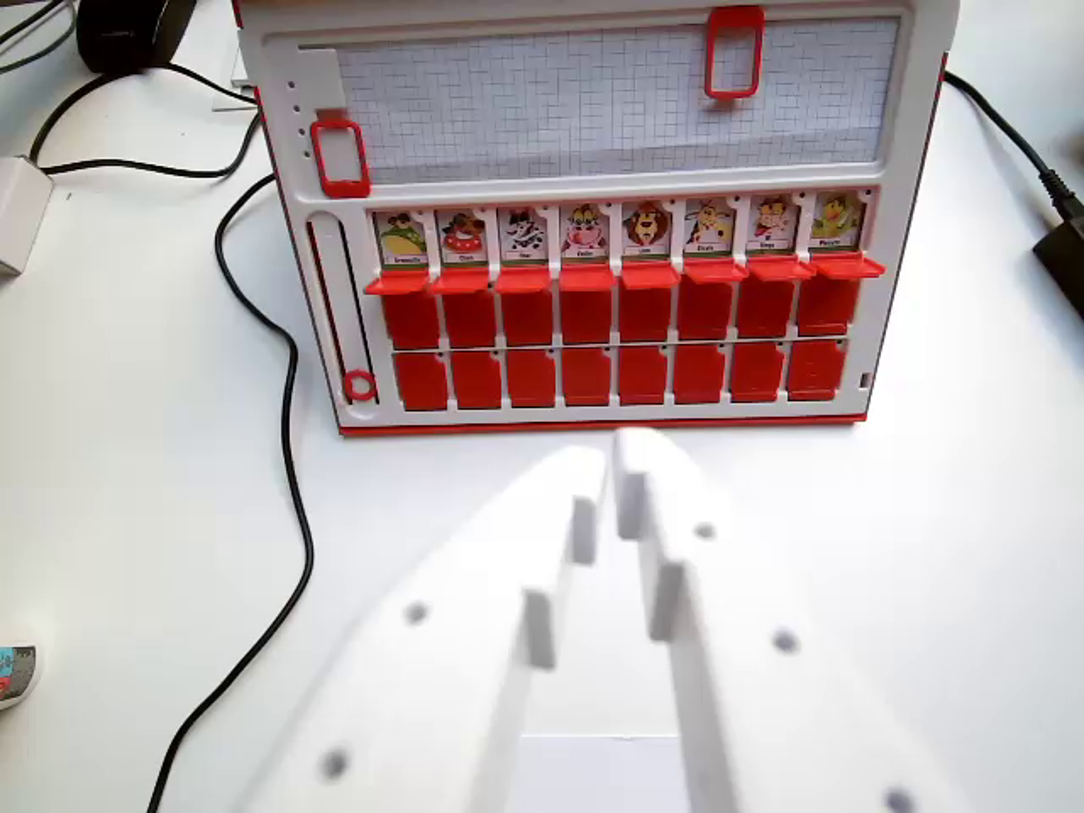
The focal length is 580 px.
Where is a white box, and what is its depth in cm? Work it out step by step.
Pixel: (16, 210)
Endpoints: (27, 161), (27, 266)
Apparent size = 266 - 161 = 105 px
True size: about 7.2 cm
Depth = focal length * true size / apparent size = 580 * 7.2 / 105 = 39.8 cm
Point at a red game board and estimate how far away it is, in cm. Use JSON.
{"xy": [593, 221], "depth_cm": 29.1}
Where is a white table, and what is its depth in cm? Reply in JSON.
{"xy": [136, 508], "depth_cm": 33.7}
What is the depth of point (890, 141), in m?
0.265
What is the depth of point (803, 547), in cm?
32.1
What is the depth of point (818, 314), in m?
0.312
